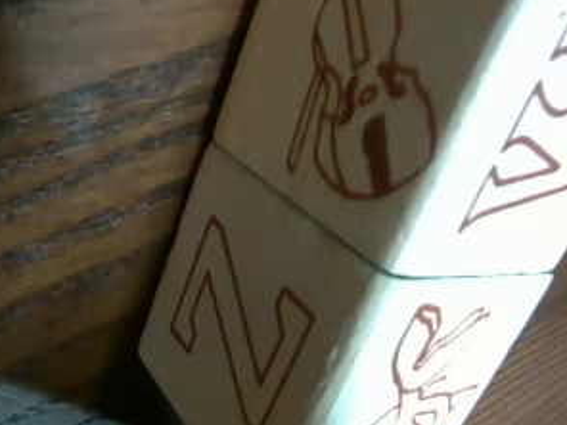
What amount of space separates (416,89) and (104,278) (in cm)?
4.1

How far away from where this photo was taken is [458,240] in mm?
56

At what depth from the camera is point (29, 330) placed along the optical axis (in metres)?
0.068

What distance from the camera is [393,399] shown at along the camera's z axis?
63mm

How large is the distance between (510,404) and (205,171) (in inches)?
5.69

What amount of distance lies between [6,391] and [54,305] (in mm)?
13

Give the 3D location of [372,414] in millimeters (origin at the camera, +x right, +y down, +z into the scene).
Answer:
(9, 20, 62)

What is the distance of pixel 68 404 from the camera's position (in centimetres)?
7.7

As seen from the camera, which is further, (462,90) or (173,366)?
(173,366)

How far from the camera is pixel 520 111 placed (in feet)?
0.169

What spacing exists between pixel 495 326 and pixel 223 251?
30 mm

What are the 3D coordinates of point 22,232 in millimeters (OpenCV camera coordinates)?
(-27, 2, 62)

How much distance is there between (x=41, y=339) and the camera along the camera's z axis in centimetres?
7.0

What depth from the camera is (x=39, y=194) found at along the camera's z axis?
0.200 ft

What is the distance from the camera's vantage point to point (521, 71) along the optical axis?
0.162 ft

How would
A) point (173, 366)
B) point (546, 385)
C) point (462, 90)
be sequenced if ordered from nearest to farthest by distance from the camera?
point (462, 90)
point (173, 366)
point (546, 385)

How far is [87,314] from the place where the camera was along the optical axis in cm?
7.2

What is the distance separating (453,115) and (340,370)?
0.080ft

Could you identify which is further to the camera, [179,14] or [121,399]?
[121,399]

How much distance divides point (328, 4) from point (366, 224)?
20mm

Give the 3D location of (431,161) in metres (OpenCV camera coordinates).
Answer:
(0.012, -0.004, 0.050)

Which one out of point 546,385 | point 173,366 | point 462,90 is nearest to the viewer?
point 462,90

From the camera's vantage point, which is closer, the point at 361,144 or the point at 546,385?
the point at 361,144
